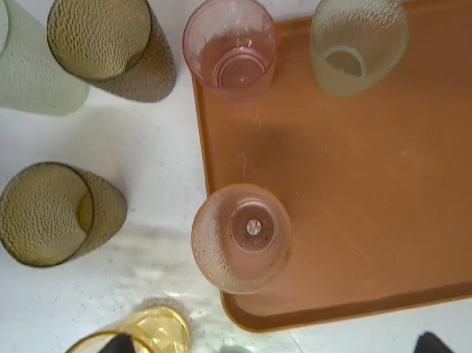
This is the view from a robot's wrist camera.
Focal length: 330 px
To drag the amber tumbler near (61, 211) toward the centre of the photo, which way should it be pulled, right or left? right
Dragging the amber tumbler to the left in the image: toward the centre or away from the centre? away from the centre
